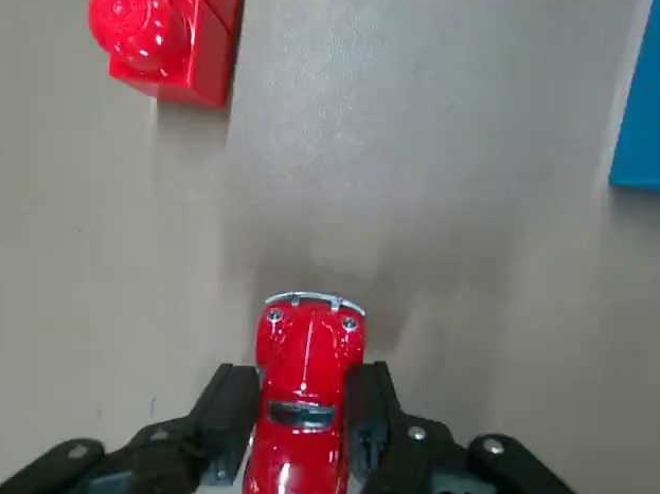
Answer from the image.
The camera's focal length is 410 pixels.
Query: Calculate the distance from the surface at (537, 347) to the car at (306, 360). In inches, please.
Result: ~4.3 in
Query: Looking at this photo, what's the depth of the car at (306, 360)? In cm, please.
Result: I'd estimate 14.0 cm.
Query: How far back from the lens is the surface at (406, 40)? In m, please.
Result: It's about 0.172 m away.
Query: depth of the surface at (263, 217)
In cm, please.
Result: Somewhere near 18.2 cm.
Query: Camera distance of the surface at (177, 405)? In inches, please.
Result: It's about 7.6 in away.
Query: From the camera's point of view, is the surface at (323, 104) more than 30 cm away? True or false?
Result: False.
